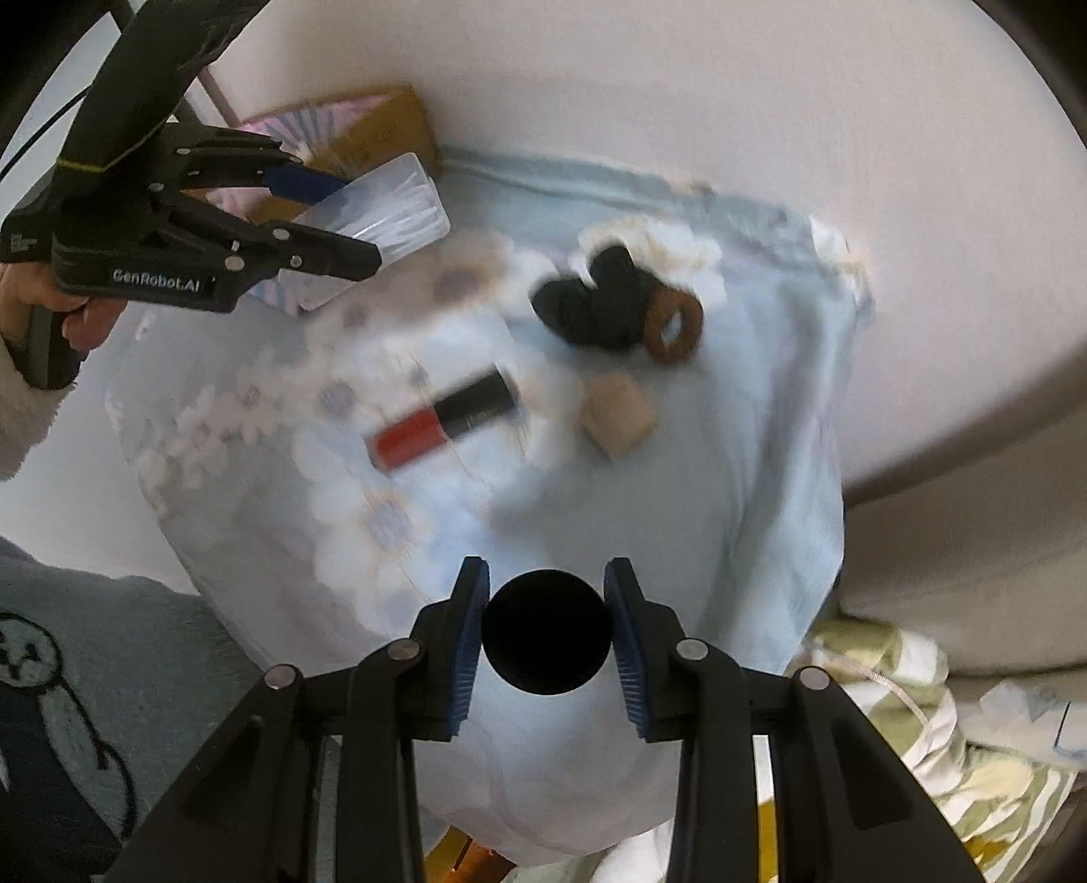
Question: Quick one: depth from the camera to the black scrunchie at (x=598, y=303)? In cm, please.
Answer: 22.0cm

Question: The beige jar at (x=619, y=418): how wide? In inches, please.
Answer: 1.6in

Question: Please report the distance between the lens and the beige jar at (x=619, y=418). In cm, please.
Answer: 21.2cm

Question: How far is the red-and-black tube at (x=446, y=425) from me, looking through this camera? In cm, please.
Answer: 21.9cm

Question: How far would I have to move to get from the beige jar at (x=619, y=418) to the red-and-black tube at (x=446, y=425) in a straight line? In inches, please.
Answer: 3.6in

